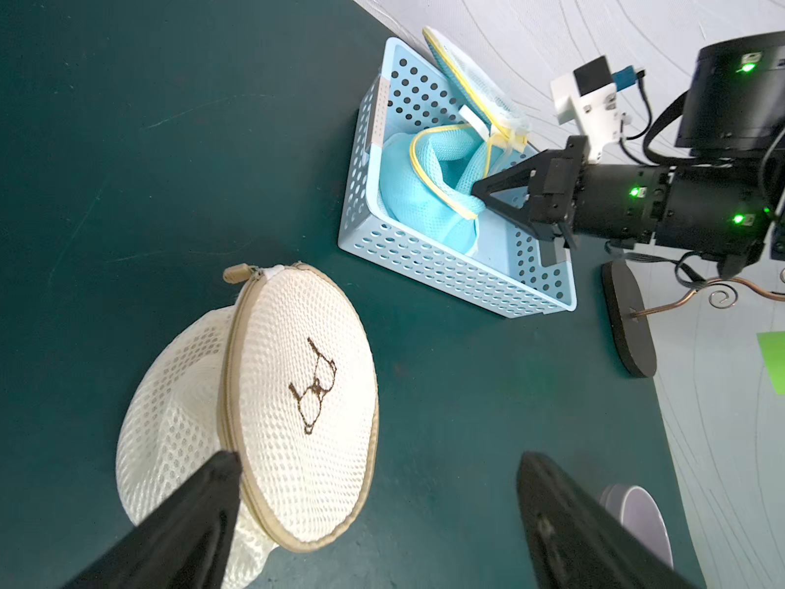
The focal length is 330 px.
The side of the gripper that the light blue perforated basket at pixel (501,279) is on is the right.
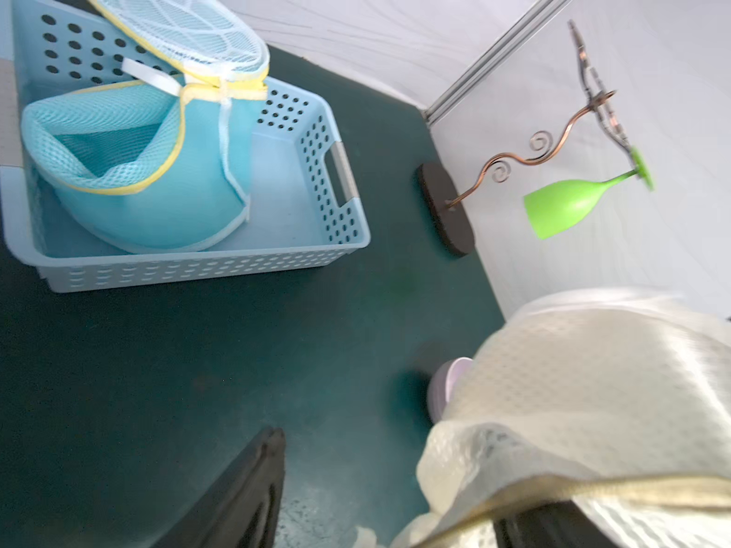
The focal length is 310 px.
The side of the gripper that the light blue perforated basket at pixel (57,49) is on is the left.
